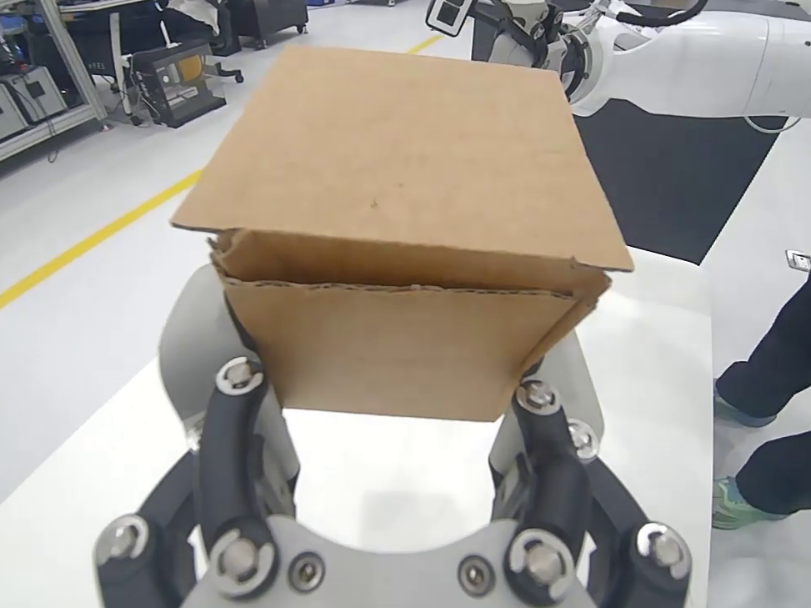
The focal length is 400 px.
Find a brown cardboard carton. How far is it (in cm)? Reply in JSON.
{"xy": [398, 263], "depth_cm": 7.5}
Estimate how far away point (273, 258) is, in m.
0.077
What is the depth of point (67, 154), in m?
2.414
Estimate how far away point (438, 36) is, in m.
4.032
